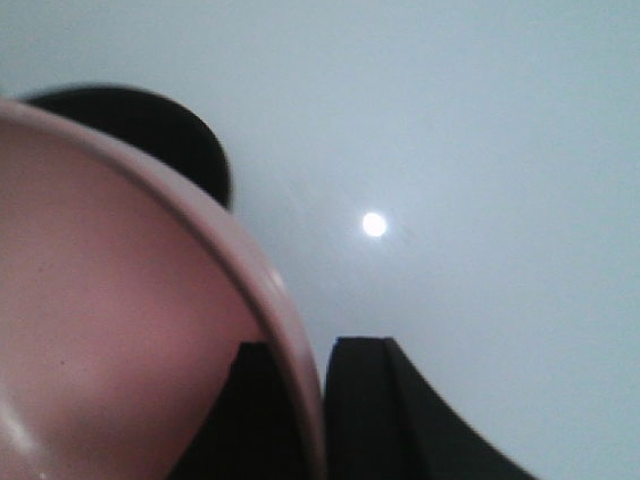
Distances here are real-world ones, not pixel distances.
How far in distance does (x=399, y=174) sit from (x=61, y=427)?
1.046ft

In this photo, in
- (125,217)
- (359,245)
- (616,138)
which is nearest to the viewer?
(125,217)

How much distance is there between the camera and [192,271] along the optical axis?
14.0 cm

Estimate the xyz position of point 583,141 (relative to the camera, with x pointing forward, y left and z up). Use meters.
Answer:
(0.448, -0.207, 0.077)

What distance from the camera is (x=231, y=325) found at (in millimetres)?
142

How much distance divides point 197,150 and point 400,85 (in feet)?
0.664

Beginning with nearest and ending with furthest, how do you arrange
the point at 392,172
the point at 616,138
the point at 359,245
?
1. the point at 359,245
2. the point at 392,172
3. the point at 616,138

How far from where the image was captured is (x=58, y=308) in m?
0.145

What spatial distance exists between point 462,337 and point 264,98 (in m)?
0.236

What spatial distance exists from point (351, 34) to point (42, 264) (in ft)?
1.317

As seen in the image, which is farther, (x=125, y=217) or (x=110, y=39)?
(x=110, y=39)

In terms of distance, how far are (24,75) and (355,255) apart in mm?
298

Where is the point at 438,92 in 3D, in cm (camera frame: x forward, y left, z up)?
(46.1, -9.7, 12.1)

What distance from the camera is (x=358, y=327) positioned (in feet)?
1.207

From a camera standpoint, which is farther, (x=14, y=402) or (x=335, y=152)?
(x=335, y=152)

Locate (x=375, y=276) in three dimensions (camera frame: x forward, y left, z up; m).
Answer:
(0.384, -0.038, -0.025)

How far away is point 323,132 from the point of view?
1.428 feet

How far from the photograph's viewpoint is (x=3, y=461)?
0.144 metres

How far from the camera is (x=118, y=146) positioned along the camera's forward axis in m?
0.127

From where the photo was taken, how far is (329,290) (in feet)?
1.238

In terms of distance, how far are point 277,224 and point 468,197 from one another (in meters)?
0.144

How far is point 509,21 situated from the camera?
0.504 meters

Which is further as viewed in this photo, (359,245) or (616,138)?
(616,138)
